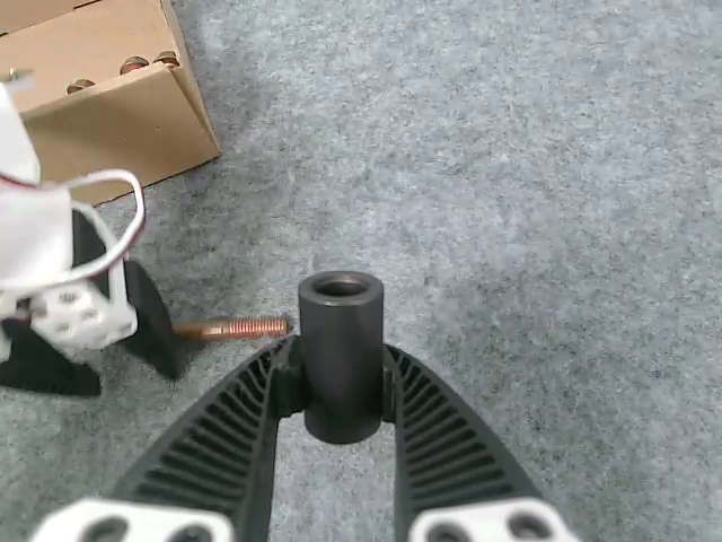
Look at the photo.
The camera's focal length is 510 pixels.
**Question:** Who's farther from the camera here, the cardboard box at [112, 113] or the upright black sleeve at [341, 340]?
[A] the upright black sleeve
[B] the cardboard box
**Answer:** [B]

